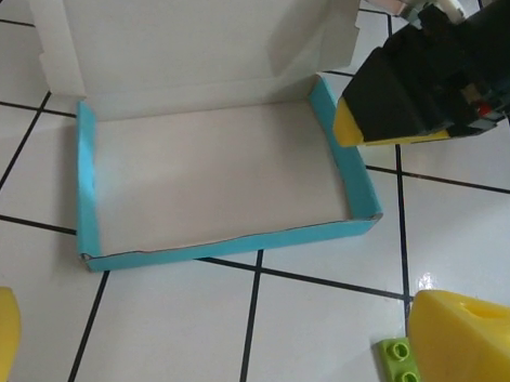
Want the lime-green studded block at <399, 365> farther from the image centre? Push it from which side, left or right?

Left

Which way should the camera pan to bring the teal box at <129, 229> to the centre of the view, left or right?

Left

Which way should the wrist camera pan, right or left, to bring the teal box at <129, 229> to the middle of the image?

Left

